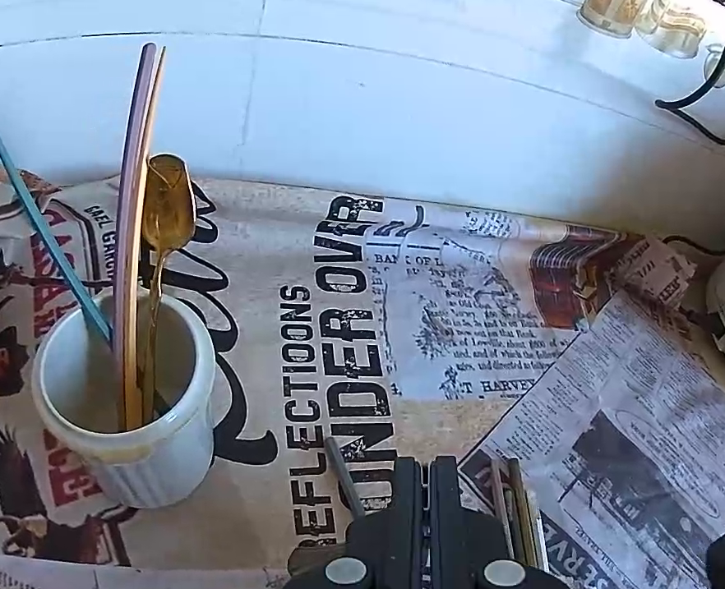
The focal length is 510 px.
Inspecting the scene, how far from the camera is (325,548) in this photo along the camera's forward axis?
26.2cm

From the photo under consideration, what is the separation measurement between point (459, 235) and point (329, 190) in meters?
0.127

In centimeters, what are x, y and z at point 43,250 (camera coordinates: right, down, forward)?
(-26.3, -4.2, 35.4)

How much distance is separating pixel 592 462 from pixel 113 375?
327 millimetres

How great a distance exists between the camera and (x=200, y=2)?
282mm

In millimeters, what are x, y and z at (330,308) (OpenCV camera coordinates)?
(-25, 10, 387)

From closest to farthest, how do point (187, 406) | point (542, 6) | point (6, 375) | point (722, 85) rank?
point (187, 406), point (6, 375), point (542, 6), point (722, 85)

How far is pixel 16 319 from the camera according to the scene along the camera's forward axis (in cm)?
31.6

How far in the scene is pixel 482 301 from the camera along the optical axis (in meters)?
0.430

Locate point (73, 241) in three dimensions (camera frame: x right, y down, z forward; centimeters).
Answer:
(-24.0, -4.8, 36.8)

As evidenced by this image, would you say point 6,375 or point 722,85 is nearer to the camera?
point 6,375

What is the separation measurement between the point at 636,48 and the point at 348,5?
9.07 inches

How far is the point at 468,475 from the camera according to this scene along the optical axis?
12.30 inches

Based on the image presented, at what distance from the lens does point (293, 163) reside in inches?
15.32

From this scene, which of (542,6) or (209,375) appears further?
(542,6)

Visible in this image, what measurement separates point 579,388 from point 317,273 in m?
0.234

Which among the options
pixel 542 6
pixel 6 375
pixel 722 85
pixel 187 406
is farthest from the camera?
pixel 722 85

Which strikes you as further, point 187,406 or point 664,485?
point 664,485

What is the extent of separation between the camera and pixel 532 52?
1.107ft

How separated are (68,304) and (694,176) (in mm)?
588

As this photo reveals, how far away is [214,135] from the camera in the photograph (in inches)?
14.10

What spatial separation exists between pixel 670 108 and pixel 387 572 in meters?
0.392

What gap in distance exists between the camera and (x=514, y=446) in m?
0.335
